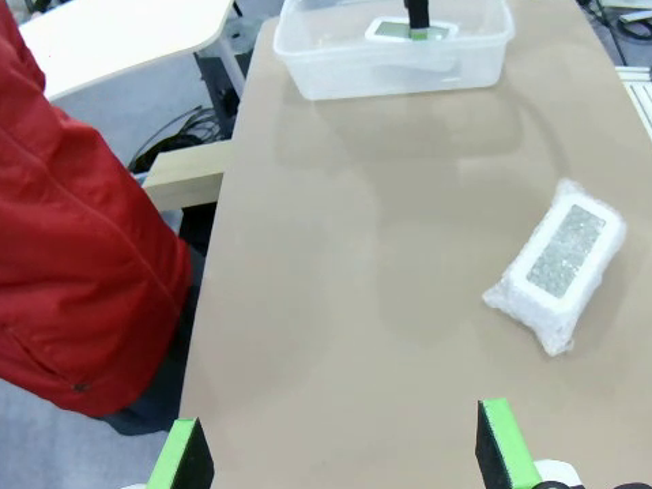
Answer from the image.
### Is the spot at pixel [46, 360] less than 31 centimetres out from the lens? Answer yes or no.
No.

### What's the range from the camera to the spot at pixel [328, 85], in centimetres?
68.3 centimetres.

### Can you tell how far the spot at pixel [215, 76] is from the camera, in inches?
68.7 inches.

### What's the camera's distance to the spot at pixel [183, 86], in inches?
95.7 inches.

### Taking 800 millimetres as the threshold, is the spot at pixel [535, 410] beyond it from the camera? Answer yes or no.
No.

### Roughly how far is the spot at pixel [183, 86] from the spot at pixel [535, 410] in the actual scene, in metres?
2.429 metres.

